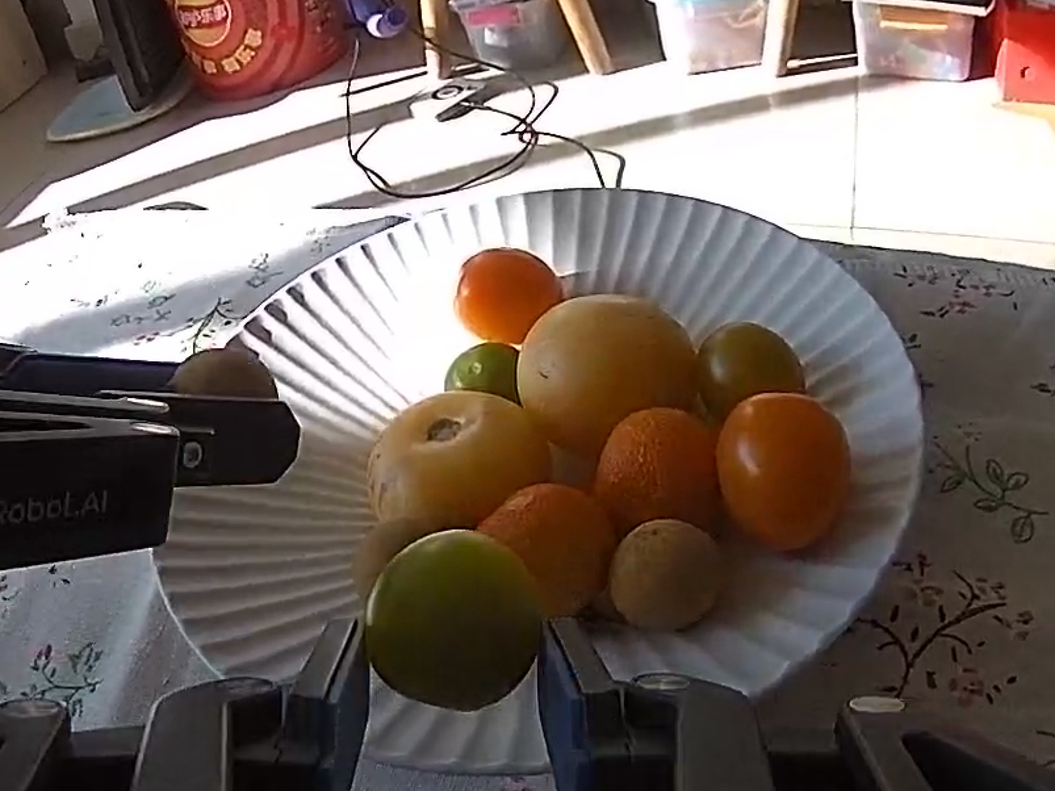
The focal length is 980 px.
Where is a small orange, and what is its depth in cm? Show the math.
Position in the image: (783, 456)
Edges: (784, 393), (784, 551)
Apparent size = 551 - 393 = 158 px
Physical size ≈ 3.6 cm
Distance from the camera = focal length * physical size / apparent size = 980 * 3.6 / 158 = 22.3 cm
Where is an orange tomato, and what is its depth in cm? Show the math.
Position in the image: (506, 291)
Edges: (467, 330), (535, 257)
Apparent size = sqrt((535 - 467)^2 + (330 - 257)^2) = 100 px
Physical size ≈ 3.0 cm
Distance from the camera = focal length * physical size / apparent size = 980 * 3.0 / 100 = 29.4 cm
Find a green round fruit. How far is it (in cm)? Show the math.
Position in the image: (455, 616)
Edges: (432, 706), (476, 532)
Apparent size = sqrt((476 - 432)^2 + (706 - 532)^2) = 179 px
Physical size ≈ 2.7 cm
Distance from the camera = focal length * physical size / apparent size = 980 * 2.7 / 179 = 14.8 cm
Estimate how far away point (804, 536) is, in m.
0.208
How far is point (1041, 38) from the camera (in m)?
0.881
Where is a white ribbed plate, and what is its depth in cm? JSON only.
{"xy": [360, 338], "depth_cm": 31.5}
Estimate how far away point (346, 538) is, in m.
0.269
